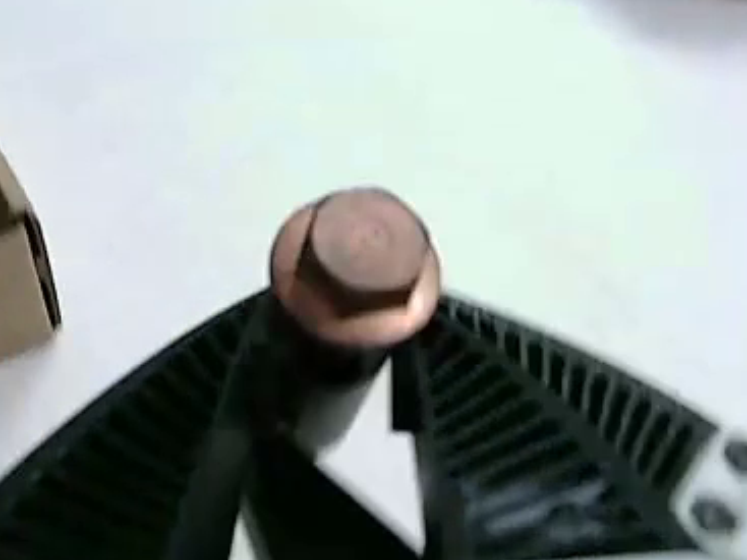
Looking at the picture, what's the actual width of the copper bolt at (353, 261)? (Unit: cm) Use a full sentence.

To fit around the copper bolt at (353, 261), the fingers should spread 2.3 centimetres.

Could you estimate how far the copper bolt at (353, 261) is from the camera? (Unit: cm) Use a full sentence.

From the lens, the copper bolt at (353, 261) is about 11.8 centimetres away.

